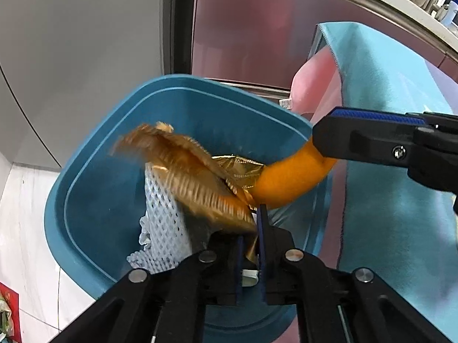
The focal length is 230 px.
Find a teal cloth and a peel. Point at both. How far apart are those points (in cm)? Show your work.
Teal cloth: pixel (395, 173), depth: about 12.5 cm
Peel: pixel (288, 181), depth: about 12.1 cm
Gap across the image: about 7.3 cm
Depth gap = 12.5 - 12.1 = 0.4 cm
Distance = sqrt(gap across the image^2 + depth gap^2) = sqrt(7.3^2 + 0.4^2) = 7.3 cm
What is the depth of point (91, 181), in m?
0.154
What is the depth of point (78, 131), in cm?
55.1
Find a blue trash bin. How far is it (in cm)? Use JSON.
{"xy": [100, 151], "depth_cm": 16.0}
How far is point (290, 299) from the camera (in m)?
0.068
